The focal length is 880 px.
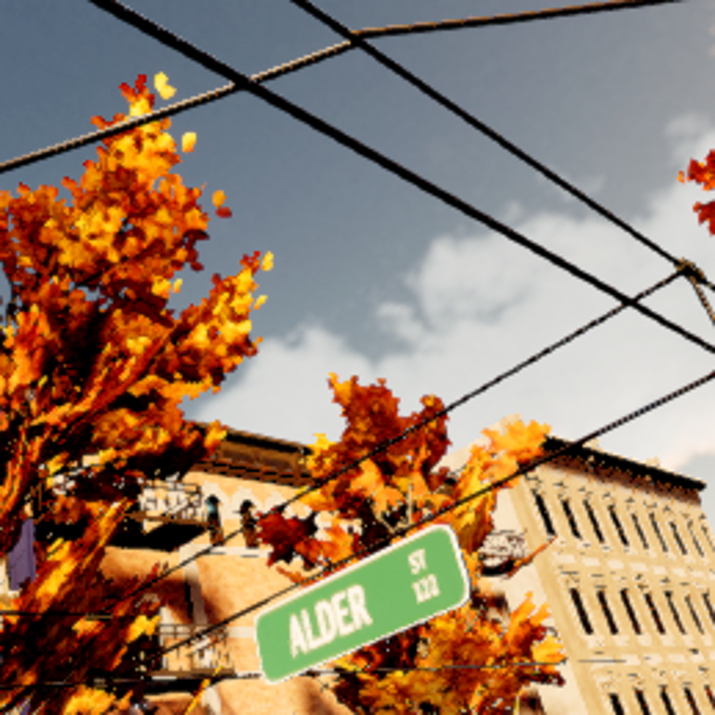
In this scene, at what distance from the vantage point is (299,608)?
18.8ft

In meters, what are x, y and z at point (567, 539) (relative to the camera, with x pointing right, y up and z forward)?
(6.29, -5.58, 27.65)

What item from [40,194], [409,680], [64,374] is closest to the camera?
[40,194]

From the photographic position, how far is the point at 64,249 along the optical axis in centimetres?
859

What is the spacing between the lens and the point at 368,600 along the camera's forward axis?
5398 millimetres

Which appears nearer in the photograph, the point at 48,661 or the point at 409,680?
the point at 48,661

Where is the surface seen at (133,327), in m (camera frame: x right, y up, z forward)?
(-2.42, 0.32, 9.26)

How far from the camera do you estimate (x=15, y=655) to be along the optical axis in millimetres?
9949

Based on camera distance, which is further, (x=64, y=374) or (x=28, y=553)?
(x=28, y=553)

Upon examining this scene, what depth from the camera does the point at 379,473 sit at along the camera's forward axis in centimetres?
1584

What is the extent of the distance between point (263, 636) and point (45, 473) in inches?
195

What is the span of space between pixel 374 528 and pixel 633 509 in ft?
64.1

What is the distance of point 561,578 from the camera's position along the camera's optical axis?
25946mm

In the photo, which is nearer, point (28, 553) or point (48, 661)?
point (48, 661)

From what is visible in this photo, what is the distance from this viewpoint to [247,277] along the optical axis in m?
9.94

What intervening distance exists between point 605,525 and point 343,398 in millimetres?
17800

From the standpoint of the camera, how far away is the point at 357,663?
1405 cm

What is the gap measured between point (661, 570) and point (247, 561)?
1882 centimetres

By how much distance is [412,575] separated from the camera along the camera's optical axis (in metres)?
5.23

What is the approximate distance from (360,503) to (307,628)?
33.1 feet

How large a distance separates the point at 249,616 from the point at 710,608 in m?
22.4

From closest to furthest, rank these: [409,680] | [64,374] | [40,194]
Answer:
[40,194] → [64,374] → [409,680]

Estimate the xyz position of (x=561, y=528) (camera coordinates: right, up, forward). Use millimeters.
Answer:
(6165, -5286, 27844)
